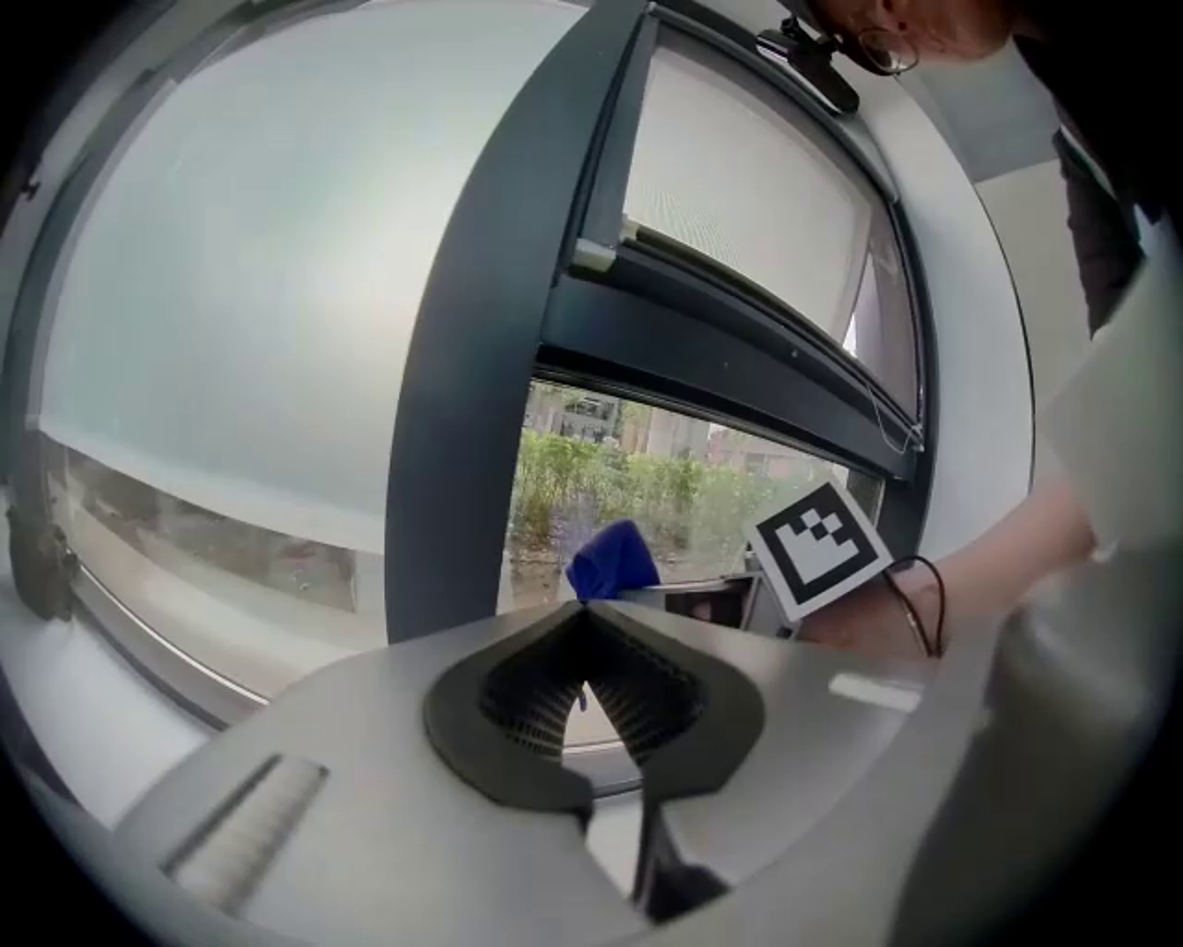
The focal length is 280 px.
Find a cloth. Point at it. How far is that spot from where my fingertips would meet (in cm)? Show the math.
Where the fingertips would meet: at (609, 598), depth ≈ 11.0 cm
Cloth: at (610, 557), depth ≈ 21.4 cm
Ahead = object depth - fingertip depth = 21.4 - 11.0 = 10.4 cm
Right of the fingertips ≈ 0.8 cm
Down from the fingertips ≈ 1.6 cm
Distance = √(ahead² + right² + down²) = √(10.4² + 0.8² + 1.6²) = 10.6 cm
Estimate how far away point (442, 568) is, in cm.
16.7
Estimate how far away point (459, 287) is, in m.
0.141
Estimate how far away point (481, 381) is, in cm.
15.6
